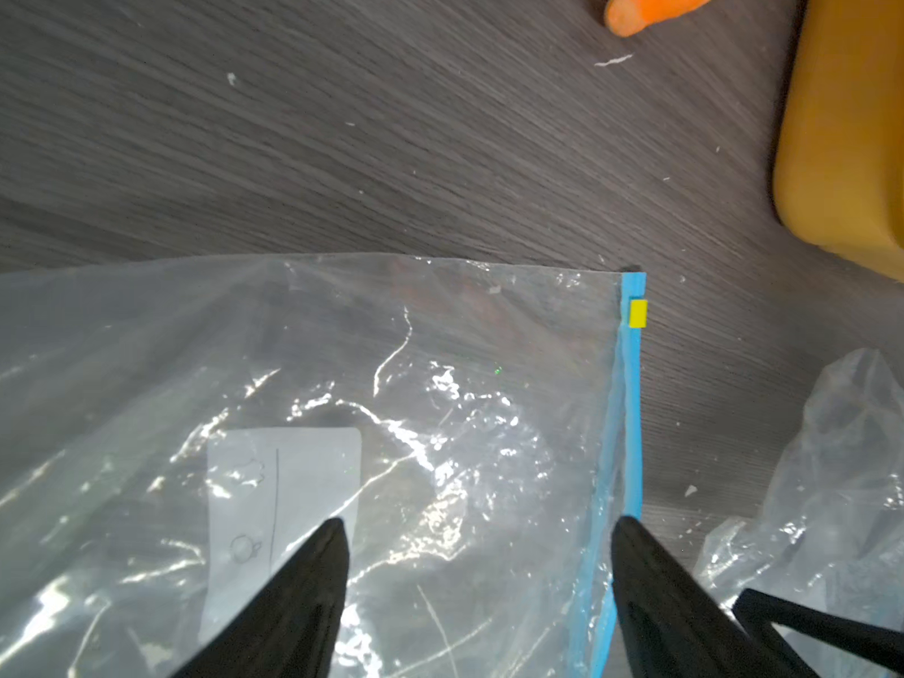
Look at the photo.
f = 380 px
Measured along the approach axis, the fingertips are short of the white label at <283, 476> by 0.041 meters.
To center on the white label at <283, 476>, the arm must translate left.
Aiming the tool tip at the yellow tray at <871, 60> without moving forward requires 0.191 meters right and 0.113 meters up.
